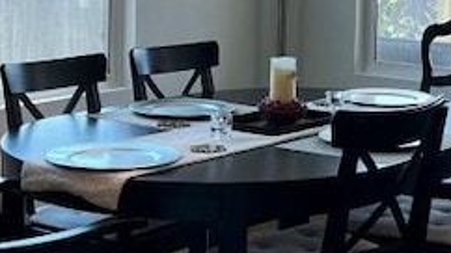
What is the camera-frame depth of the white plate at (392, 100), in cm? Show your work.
Edge pixels: (336, 99), (434, 99)
Actual size across the line of sight ~ 30.8 cm
Apparent size = 434 - 336 = 98 px
Focal length ~ 1200 px
Distance from the camera = focal length * actual size / apparent size = 1200 * 30.8 / 98 = 377.1 cm
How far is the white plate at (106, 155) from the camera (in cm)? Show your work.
Edge pixels: (45, 159), (183, 155)
Actual size across the line of sight ~ 33.1 cm
Apparent size = sqrt((183 - 45)**2 + (159 - 155)**2) = 138 px
Distance from the camera = focal length * actual size / apparent size = 1200 * 33.1 / 138 = 287.8 cm
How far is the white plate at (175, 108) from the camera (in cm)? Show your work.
Edge pixels: (129, 109), (234, 109)
Actual size across the line of sight ~ 31.0 cm
Apparent size = 234 - 129 = 105 px
Distance from the camera = focal length * actual size / apparent size = 1200 * 31.0 / 105 = 354.3 cm
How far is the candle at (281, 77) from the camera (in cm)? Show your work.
Edge pixels: (284, 55), (282, 104)
Actual size across the line of sight ~ 14.2 cm
Apparent size = sqrt((284 - 282)**2 + (104 - 55)**2) = 49 px
Distance from the camera = focal length * actual size / apparent size = 1200 * 14.2 / 49 = 347.8 cm
